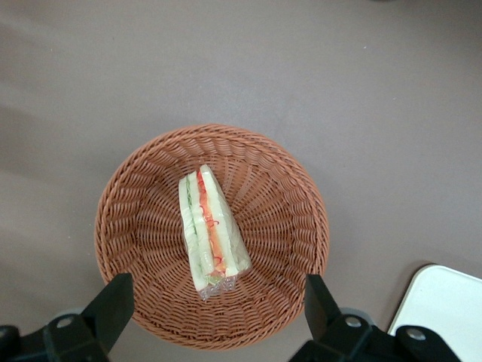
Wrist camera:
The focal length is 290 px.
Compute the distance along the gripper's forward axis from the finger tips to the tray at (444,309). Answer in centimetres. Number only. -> 24.4
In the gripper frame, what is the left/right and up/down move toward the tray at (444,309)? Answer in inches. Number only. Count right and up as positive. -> 12.4, -7.0
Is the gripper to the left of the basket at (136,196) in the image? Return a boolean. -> false
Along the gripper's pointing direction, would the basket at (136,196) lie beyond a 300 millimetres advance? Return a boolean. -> false
